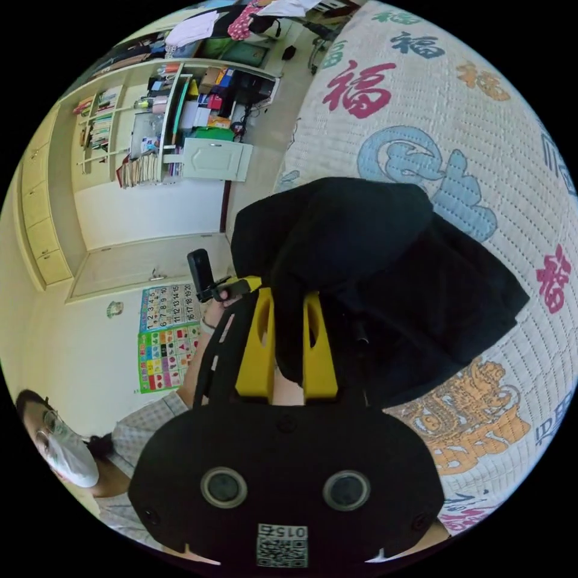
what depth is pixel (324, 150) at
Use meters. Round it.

0.2 m.

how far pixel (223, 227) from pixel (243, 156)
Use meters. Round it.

1.4 m.

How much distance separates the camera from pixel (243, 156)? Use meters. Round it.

1.5 m.

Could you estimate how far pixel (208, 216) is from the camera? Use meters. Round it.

2.3 m.

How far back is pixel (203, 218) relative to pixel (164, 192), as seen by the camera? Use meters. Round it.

0.7 m.

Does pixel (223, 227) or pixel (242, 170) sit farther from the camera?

Pixel (223, 227).

